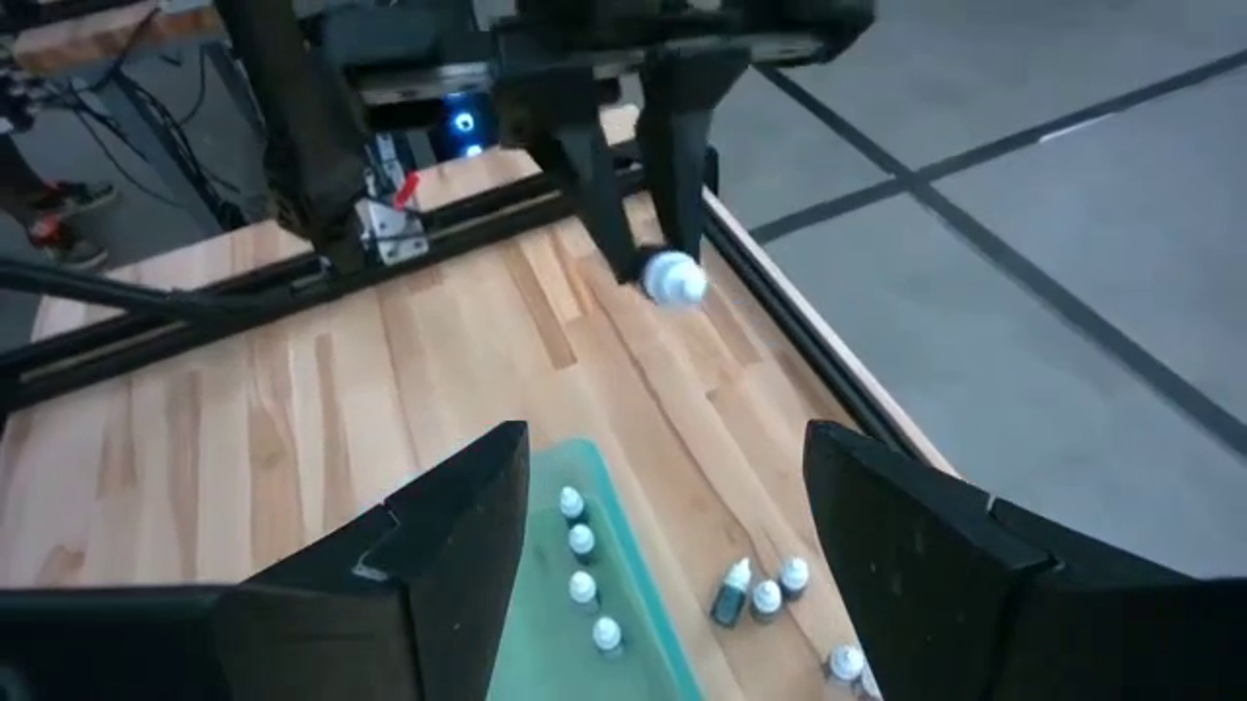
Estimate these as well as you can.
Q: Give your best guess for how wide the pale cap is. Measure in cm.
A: 2.0 centimeters
